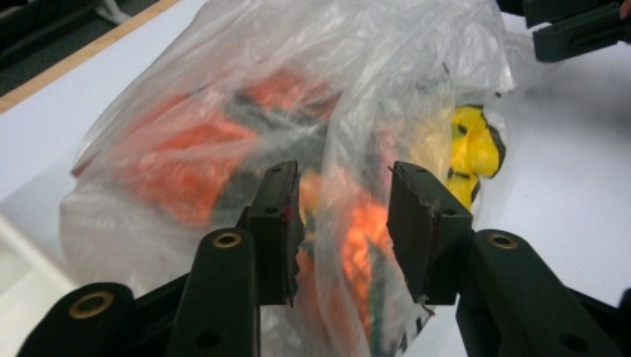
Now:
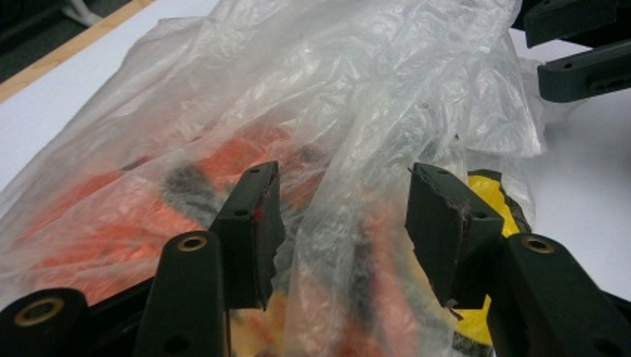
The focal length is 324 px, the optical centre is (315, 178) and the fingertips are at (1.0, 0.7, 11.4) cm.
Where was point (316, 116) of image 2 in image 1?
[342, 55]
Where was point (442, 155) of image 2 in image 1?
[436, 86]
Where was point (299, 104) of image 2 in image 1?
[330, 46]
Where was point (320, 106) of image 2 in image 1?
[345, 48]
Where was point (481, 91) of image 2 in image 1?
[468, 40]
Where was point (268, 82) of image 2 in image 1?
[307, 31]
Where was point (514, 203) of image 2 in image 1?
[493, 128]
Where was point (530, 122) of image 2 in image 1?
[505, 64]
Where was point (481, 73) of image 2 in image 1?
[468, 26]
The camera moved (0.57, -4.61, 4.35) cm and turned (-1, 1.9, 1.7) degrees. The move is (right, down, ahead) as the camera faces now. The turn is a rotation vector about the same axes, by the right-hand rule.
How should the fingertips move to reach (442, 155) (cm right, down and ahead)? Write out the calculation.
In image 1: (436, 86)
Lens distortion: small
Corrected for the turn = (436, 86) rotated by (1, -1.9, -1.7) degrees = (422, 78)
Parallax in y = 78 - 155 = -77 px
Pixels from centre = 78 - 178 = -100 px
Depth = (focal length * move down - pixels from centre * move ahead) / parallax = (324 * (-4.61) - (-100) * 4.35) / (-77) = (-1493.64 - (-435)) / (-77) = -1058.64 / (-77) = 13.7 cm
Right of the camera = (x - centre x) * depth / focal length = (442 - 315) * 13.7 / 324 = 5.4 cm
Down from the camera = (y - centre y) * depth / focal length = (155 - 178) * 13.7 / 324 = -1.0 cm
From the fingertips = (right, down, depth) - fingertips = (5.4, -1.0, 13.7) - (1.0, 0.7, 11.4) = (4.4, -1.7, 2.3) cm
Between the fingers? no
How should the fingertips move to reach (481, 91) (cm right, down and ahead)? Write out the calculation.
In image 1: (468, 40)
Lens distortion: small
Corrected for the turn = (468, 40) rotated by (1, -1.9, -1.7) degrees = (452, 31)
Parallax in y = 31 - 91 = -60 px
Pixels from centre = 31 - 178 = -147 px
Depth = (focal length * move down - pixels from centre * move ahead) / parallax = (324 * (-4.61) - (-147) * 4.35) / (-60) = (-1493.64 - (-639.45)) / (-60) = -854.19 / (-60) = 14.2 cm
Right of the camera = (x - centre x) * depth / focal length = (481 - 315) * 14.2 / 324 = 7.3 cm
Down from the camera = (y - centre y) * depth / focal length = (91 - 178) * 14.2 / 324 = -3.8 cm
From the fingertips = (right, down, depth) - fingertips = (7.3, -3.8, 14.2) - (1.0, 0.7, 11.4) = (6.3, -4.5, 2.8) cm
Between the fingers? no
